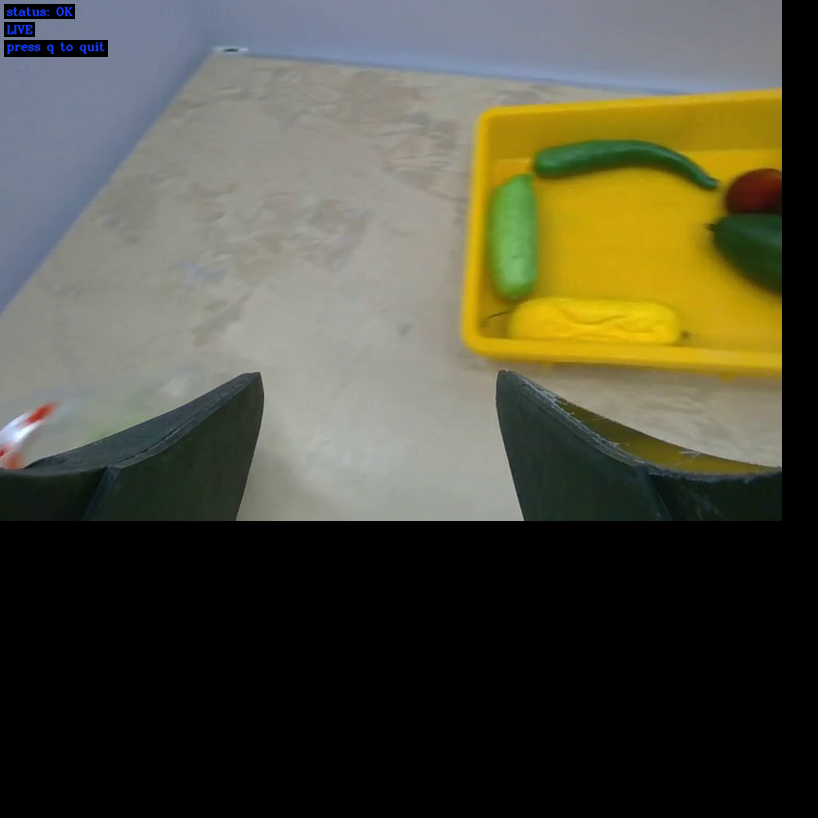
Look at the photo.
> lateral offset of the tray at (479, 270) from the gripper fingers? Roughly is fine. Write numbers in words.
eight centimetres to the right
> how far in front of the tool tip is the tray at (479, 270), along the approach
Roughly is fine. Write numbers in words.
nineteen centimetres
